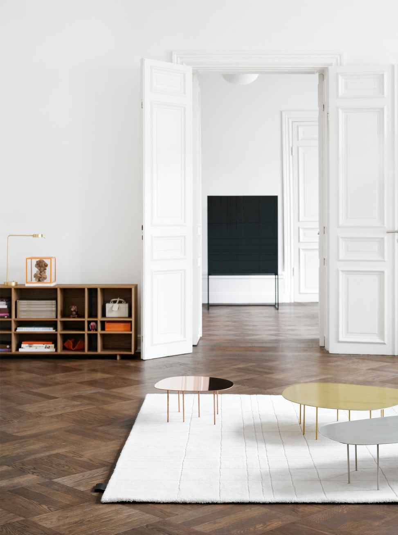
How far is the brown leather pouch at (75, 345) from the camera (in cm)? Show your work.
Opposite edges: (63, 344), (84, 344)
Physical span ≈ 19.9 cm
Span in the image = 84 - 63 = 21 px
Focal length ≈ 590 px
Depth = focal length * physical span / span in the image = 590 * 19.9 / 21 = 559.1 cm
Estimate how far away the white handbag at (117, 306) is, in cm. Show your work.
Opposite edges: (105, 307), (128, 307)
Physical span ≈ 21.7 cm
Span in the image = 128 - 105 = 23 px
Depth = focal length * physical span / span in the image = 590 * 21.7 / 23 = 556.7 cm
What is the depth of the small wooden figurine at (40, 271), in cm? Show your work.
Opposite edges: (41, 258), (39, 282)
Physical span ≈ 21.7 cm
Span in the image = sqrt((41 - 39)^2 + (282 - 258)^2) = 24 px
Depth = focal length * physical span / span in the image = 590 * 21.7 / 24 = 533.5 cm
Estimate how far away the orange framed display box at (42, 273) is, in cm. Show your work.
Opposite edges: (25, 271), (56, 271)
Physical span ≈ 28.3 cm
Span in the image = 56 - 25 = 31 px
Depth = focal length * physical span / span in the image = 590 * 28.3 / 31 = 538.6 cm
